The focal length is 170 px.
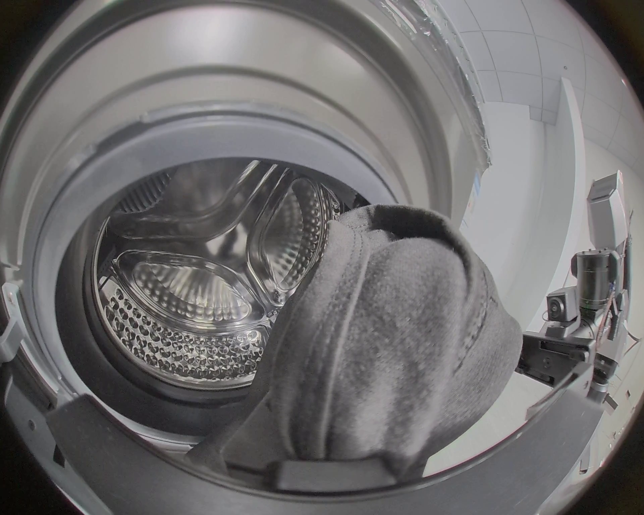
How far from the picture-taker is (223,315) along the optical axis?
0.384 metres

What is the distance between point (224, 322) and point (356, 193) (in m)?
0.436

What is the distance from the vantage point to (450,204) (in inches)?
6.45

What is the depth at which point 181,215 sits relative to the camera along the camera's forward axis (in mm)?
265

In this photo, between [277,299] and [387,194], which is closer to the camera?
[387,194]

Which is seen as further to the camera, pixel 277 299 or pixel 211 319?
pixel 277 299

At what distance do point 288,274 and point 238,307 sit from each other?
0.160 m

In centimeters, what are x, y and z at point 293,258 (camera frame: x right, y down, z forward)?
(-7.5, 0.4, 45.7)

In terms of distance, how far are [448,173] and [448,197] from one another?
0.029 meters

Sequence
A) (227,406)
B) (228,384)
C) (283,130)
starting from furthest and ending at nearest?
(228,384) → (227,406) → (283,130)

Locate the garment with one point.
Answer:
(396, 336)

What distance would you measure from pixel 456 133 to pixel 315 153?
0.523 ft

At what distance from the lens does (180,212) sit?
0.863 ft

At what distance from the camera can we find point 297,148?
0.217 ft

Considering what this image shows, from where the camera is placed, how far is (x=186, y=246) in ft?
0.967

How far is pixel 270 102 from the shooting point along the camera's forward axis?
2.23 inches

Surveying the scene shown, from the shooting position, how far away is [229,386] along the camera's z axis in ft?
0.662

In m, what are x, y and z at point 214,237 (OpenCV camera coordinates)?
(-0.216, -0.039, 0.316)
